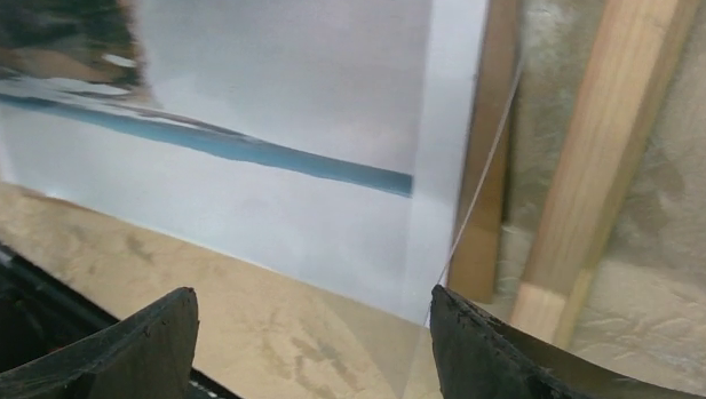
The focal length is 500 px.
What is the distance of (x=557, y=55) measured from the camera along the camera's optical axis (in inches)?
5.94

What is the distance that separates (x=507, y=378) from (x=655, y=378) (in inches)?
4.60

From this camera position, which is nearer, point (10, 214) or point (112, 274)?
point (112, 274)

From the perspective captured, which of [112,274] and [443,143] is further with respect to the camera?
[112,274]

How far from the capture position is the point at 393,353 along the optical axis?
224 millimetres

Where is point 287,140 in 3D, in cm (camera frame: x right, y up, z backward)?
(-2.7, 2.4, -20.3)

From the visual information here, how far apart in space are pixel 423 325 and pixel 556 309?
0.064 meters

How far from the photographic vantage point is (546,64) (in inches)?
6.03

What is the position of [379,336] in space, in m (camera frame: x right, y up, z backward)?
(0.011, -0.062, -0.224)

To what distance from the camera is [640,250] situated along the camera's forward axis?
161 mm

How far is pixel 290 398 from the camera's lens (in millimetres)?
271

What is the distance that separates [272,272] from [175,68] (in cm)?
10.4

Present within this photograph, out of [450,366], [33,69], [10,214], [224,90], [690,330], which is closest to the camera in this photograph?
[450,366]

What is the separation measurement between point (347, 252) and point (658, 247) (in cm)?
11.1

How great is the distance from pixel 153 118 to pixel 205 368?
15.9 centimetres

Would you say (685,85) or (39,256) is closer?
(685,85)

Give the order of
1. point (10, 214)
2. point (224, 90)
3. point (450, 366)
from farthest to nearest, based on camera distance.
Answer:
point (10, 214)
point (224, 90)
point (450, 366)

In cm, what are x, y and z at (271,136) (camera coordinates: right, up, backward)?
(-3.4, 2.6, -20.6)

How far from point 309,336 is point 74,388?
17.9 cm

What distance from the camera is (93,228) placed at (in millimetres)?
298

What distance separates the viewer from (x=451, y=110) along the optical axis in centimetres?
17.0

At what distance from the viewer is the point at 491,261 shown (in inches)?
7.23

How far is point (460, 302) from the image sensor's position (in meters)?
0.127
